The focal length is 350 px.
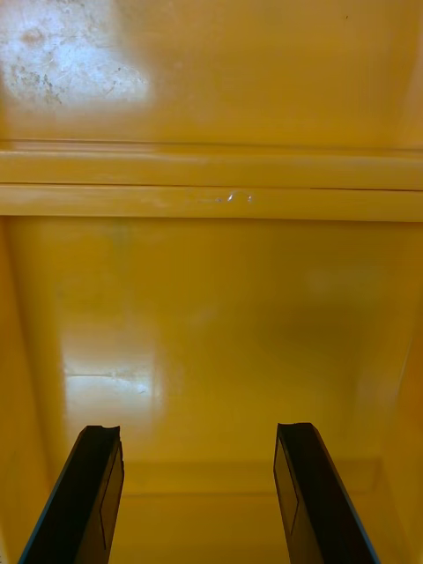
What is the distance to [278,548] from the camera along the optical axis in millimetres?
285

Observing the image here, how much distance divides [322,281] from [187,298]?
99 mm

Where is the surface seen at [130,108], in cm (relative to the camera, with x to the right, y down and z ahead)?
(-4.4, -10.1, 21.2)

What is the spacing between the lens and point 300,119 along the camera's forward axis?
0.708ft

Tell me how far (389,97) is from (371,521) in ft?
1.126

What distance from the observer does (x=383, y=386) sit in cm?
28.5

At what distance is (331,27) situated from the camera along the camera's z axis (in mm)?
200

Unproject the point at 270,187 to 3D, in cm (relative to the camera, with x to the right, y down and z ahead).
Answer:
(3.2, -4.1, 16.6)

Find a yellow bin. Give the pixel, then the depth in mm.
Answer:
(211, 309), 258 mm

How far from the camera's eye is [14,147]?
21.5 cm

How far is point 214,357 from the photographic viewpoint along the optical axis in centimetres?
27.2

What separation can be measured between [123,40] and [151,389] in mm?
244

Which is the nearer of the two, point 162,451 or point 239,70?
point 239,70

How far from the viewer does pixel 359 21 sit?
0.199 metres

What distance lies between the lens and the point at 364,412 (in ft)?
0.966

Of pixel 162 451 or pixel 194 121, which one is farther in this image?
pixel 162 451

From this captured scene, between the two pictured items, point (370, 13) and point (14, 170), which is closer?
point (14, 170)

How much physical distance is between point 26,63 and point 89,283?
0.463ft
